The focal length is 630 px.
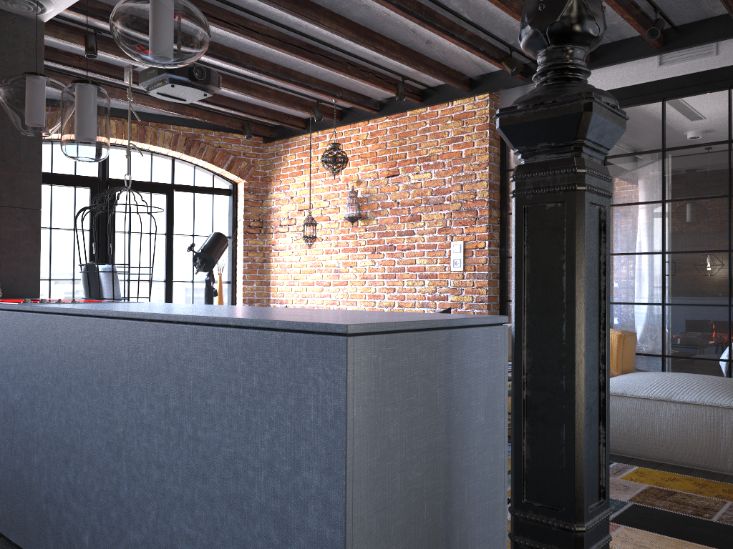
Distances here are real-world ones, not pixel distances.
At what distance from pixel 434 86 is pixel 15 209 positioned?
3603 millimetres

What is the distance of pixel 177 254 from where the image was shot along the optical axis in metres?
43.1

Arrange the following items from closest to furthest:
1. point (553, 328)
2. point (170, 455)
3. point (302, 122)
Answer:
point (553, 328) → point (170, 455) → point (302, 122)

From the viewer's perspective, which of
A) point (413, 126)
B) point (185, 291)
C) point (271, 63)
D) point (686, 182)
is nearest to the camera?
point (686, 182)

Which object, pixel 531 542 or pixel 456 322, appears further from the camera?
pixel 456 322

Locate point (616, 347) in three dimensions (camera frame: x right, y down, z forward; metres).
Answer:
(1.68, 0.46, 4.27)

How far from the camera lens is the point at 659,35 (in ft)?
13.1

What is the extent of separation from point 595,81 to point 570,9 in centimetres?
410

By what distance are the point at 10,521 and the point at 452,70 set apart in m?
4.39

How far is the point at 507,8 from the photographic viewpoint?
12.5ft

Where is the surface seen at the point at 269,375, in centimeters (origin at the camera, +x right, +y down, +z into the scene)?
(-20, 20, 132)

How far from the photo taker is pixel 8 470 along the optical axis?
88.6 inches

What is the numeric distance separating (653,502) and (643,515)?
0.18 metres

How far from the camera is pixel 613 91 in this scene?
191 inches

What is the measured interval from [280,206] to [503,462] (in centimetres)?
579

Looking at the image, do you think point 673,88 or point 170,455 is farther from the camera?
point 673,88

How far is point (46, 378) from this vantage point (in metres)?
2.05

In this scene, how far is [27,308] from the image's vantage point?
2164 millimetres

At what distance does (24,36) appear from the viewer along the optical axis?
3534 millimetres

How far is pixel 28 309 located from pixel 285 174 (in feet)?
16.6

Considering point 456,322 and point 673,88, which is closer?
point 456,322

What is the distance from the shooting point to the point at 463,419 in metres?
1.47

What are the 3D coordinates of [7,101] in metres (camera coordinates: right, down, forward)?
(-1.71, -0.84, 3.02)
